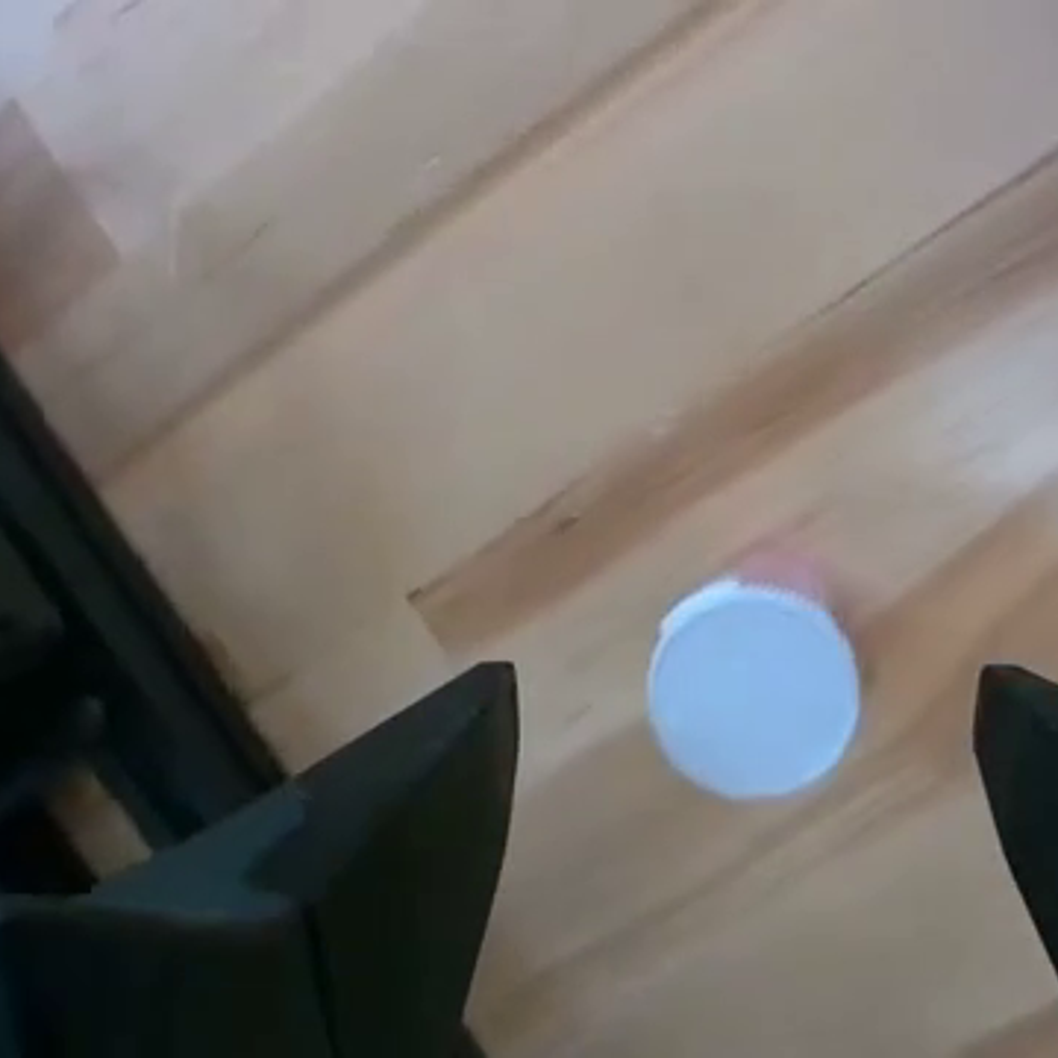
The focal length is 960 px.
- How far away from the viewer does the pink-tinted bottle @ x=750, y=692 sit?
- 11.9 cm
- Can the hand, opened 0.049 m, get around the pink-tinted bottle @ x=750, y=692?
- yes
